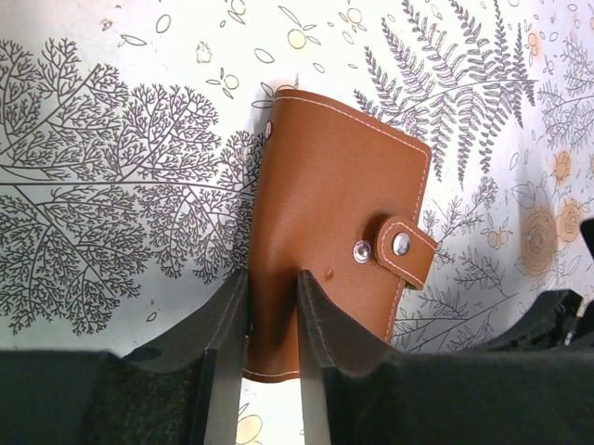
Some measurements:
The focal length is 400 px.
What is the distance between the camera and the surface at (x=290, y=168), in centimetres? I'd estimate 14.2 centimetres.
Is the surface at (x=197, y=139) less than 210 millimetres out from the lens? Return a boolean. true
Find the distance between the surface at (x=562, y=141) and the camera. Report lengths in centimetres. 27.1 centimetres, roughly.
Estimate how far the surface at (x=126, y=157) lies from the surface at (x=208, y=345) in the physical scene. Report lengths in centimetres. Roughly 7.8 centimetres.
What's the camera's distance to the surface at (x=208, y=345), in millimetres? Maybe 78 millimetres.
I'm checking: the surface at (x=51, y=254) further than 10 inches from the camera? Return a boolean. false
